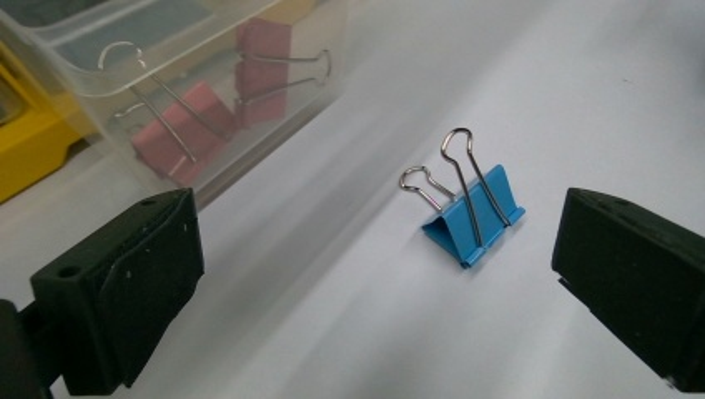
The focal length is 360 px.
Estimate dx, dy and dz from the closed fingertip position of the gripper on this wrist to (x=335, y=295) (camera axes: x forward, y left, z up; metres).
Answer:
(0.038, 0.017, -0.037)

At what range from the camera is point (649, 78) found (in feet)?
0.769

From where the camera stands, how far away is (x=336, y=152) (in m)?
0.192

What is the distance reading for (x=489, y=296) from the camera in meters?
0.151

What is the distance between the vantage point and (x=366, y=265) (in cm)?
15.7

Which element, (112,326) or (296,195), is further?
(296,195)

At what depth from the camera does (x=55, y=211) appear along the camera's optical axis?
16.9 cm

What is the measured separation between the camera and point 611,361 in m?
0.138

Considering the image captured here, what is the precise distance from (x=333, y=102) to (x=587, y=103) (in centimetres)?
15.5

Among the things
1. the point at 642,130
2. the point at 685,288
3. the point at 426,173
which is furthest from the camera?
the point at 642,130

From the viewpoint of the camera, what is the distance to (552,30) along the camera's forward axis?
0.860 feet

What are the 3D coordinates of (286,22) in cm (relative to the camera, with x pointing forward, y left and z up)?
(14.0, 2.6, 6.9)

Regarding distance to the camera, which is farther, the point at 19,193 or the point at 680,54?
the point at 680,54

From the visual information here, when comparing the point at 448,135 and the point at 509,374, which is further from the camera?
the point at 448,135

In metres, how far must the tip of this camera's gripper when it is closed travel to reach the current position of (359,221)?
0.058

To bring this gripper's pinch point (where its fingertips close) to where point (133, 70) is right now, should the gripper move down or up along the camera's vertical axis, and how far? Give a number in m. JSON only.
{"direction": "up", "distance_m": 0.033}

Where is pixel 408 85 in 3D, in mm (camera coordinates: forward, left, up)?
(224, -34, 71)

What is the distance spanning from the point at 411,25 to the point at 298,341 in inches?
8.94

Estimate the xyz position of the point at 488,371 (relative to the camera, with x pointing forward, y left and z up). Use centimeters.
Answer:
(13.5, -5.1, -6.5)

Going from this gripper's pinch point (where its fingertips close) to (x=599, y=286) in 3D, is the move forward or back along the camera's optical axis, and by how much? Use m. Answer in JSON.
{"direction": "back", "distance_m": 0.036}

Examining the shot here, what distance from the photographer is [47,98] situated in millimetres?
160

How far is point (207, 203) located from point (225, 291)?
4.6cm

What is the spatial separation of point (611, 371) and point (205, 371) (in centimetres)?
15.2

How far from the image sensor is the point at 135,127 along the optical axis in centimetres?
11.2

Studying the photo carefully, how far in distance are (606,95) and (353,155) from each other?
0.167 metres

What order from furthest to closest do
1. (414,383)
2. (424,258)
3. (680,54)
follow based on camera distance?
(680,54)
(424,258)
(414,383)

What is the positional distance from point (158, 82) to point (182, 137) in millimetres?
24
